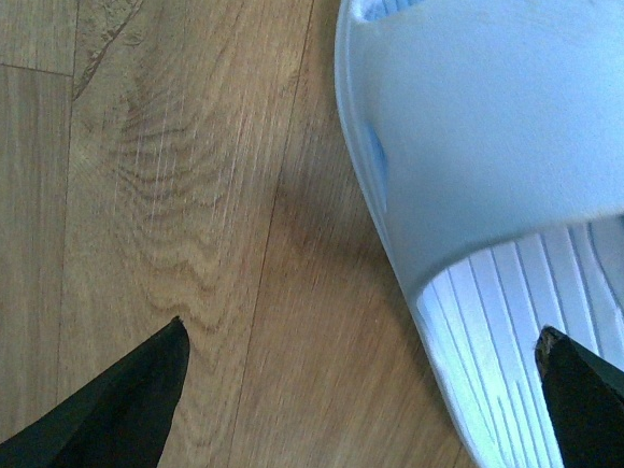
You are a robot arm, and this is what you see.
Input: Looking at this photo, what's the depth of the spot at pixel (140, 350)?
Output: Looks like 8.6 cm.
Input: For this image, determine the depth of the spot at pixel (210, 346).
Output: Depth: 20.7 cm.
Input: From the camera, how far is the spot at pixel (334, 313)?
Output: 18.8 cm or so.
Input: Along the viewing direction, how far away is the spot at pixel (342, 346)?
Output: Somewhere near 19.0 cm.
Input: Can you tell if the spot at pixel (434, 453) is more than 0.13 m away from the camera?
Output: Yes
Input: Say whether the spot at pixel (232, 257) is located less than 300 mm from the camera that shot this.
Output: Yes
